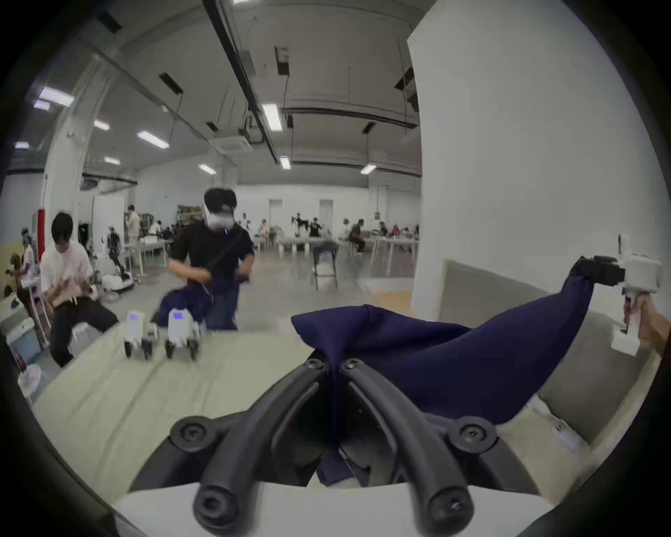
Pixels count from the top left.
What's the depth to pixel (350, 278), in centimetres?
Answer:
~395.1 cm.
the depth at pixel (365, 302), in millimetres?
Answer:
~2658 mm.
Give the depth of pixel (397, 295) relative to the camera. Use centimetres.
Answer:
~288.3 cm.
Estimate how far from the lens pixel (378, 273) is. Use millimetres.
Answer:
~4484 mm.
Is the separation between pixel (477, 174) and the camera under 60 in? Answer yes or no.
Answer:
Yes.
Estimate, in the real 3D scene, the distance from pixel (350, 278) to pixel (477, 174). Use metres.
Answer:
~3.242 m.
